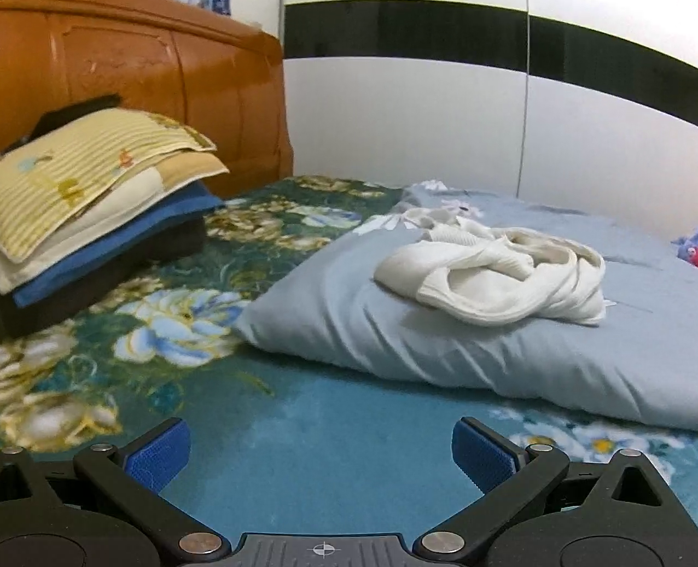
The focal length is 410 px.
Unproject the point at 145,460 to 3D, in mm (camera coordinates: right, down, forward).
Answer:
(-54, 46, 92)

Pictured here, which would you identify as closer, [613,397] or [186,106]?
[613,397]

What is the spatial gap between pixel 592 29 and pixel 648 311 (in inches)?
59.36

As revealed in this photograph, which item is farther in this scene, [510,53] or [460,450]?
[510,53]

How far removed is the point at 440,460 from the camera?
28.2 centimetres

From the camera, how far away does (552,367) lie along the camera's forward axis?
0.332 meters

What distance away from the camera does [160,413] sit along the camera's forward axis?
31.0 cm

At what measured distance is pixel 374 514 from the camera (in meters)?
0.232

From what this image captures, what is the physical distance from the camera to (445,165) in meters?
1.635

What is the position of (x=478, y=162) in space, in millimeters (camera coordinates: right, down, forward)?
(541, -511, 1601)

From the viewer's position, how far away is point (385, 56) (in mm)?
1555

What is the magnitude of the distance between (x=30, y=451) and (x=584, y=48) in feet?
6.591

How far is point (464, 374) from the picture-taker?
0.351 meters

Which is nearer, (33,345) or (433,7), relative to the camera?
(33,345)

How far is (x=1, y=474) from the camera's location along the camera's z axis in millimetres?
62

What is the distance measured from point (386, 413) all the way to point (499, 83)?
159.6 centimetres

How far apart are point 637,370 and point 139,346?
1.736 ft

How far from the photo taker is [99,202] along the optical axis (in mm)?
436

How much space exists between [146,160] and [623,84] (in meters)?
1.801

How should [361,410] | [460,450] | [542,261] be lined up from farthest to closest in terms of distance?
[542,261]
[361,410]
[460,450]

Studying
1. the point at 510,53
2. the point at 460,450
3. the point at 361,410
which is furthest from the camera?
the point at 510,53

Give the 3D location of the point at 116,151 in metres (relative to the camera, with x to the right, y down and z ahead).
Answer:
(-0.309, -0.189, 0.472)

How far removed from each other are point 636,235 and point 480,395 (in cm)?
99.6
